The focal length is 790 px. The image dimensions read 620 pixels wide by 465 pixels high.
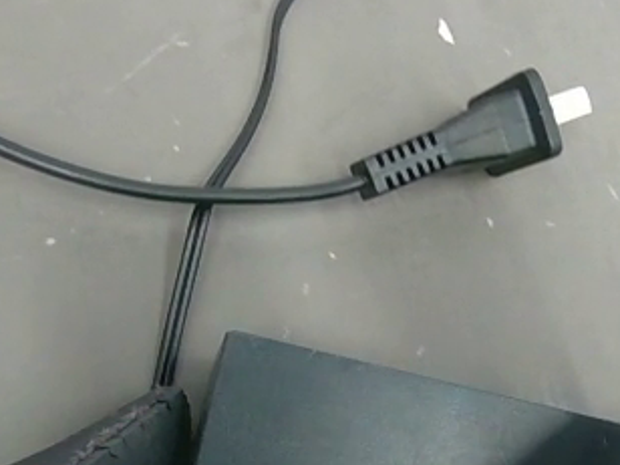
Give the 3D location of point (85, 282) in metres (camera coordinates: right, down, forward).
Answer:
(-0.043, 0.010, 0.160)

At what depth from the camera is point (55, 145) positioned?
0.169 m

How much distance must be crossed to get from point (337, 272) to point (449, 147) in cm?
3.6

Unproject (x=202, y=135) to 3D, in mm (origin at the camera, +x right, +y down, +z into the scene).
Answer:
(-23, -20, 176)

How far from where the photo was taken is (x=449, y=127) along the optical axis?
16.7 centimetres

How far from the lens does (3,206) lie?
0.162 meters

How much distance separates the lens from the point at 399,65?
193mm

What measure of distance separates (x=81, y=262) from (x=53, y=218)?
0.035 ft

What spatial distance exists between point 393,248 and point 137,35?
7.2 centimetres

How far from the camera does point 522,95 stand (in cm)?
16.6

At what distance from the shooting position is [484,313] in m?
0.175

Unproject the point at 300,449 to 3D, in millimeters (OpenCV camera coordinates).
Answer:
(-1, 36, 128)

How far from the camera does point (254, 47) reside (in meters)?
0.187

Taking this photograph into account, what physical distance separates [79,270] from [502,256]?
0.092 meters

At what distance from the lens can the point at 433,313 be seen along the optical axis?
17.2cm

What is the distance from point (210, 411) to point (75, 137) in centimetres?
7.0

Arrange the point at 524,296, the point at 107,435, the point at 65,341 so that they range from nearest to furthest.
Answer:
the point at 107,435 → the point at 65,341 → the point at 524,296

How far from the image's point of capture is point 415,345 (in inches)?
6.64

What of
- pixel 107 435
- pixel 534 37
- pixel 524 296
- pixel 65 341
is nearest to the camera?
pixel 107 435

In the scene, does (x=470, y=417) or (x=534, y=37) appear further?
(x=534, y=37)

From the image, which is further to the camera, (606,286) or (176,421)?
(606,286)

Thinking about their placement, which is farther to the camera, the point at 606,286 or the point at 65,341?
the point at 606,286

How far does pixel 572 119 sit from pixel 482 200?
3.7 centimetres
